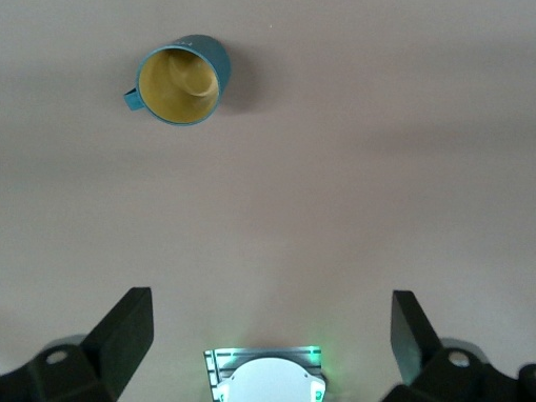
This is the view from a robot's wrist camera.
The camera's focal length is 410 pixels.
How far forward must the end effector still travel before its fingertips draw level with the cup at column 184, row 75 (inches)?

13.4

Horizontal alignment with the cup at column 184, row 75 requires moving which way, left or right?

left

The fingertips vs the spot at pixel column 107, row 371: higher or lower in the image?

higher

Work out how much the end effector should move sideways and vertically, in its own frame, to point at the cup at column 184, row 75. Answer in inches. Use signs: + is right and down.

(-5.0, -4.4)

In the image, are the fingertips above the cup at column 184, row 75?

no

